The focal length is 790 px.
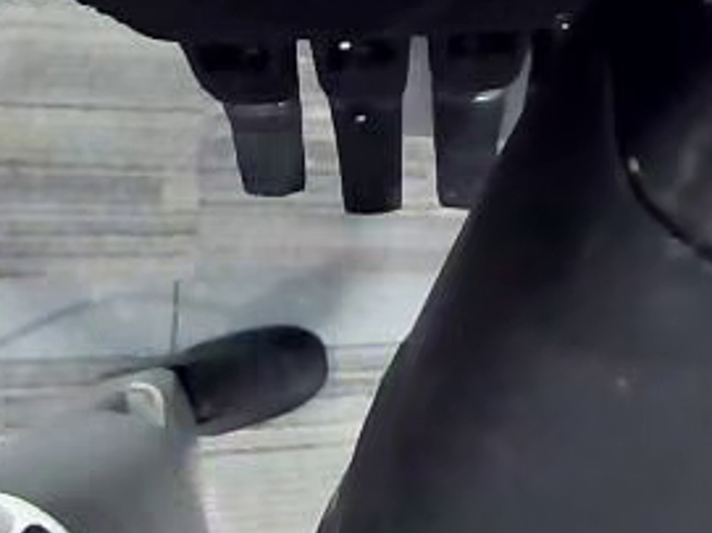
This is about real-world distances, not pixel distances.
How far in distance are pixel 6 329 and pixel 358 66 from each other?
594 millimetres

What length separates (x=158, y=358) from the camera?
2.167 ft

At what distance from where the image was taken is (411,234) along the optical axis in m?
0.67

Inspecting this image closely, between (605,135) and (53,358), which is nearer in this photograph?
(605,135)

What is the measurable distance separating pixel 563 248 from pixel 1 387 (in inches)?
26.17

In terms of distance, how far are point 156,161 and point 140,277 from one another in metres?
0.09

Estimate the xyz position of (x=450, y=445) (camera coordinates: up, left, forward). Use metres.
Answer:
(-0.016, -0.009, 0.073)

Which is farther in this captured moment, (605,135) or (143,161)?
(143,161)

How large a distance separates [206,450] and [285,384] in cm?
9.0

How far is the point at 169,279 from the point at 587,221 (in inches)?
24.59

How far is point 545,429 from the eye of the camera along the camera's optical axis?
66 mm

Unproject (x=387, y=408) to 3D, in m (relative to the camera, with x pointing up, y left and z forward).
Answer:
(-0.015, -0.004, 0.086)

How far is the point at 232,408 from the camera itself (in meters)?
0.61

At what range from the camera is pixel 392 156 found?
0.542 feet

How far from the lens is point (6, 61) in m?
0.65

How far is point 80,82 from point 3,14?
0.259ft

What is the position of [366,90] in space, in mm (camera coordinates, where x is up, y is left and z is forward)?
(30, -2, 135)

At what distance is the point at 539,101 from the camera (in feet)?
0.21

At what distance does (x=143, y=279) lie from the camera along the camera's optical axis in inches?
25.93

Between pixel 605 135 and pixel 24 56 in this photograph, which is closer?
pixel 605 135

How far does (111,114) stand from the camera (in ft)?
2.15
